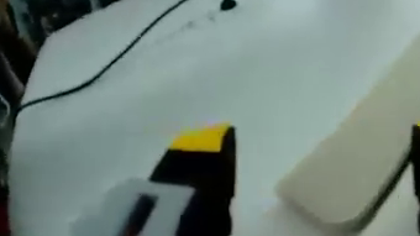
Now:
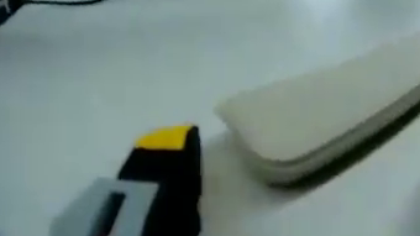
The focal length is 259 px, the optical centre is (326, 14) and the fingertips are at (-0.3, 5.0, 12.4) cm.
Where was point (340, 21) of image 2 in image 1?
[329, 32]
